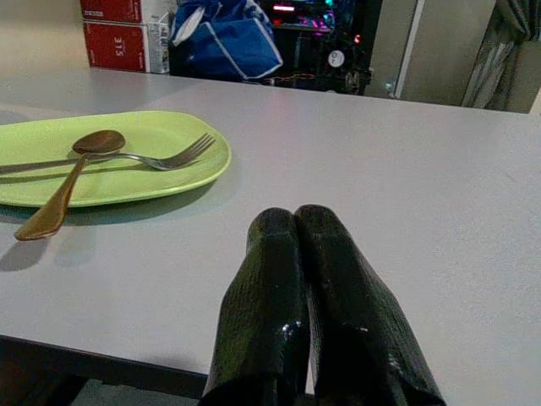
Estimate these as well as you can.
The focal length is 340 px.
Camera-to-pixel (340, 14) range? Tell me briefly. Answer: About 123.7 centimeters from the camera.
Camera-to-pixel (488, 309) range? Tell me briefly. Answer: About 18.6 centimeters from the camera.
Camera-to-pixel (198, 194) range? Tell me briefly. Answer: About 27.2 centimeters from the camera.
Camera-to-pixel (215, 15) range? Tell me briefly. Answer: About 88.6 centimeters from the camera.
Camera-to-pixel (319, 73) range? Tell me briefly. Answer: About 109.0 centimeters from the camera.
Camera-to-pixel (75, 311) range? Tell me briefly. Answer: About 16.5 centimeters from the camera.
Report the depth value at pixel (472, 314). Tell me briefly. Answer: The depth is 18.3 centimeters.
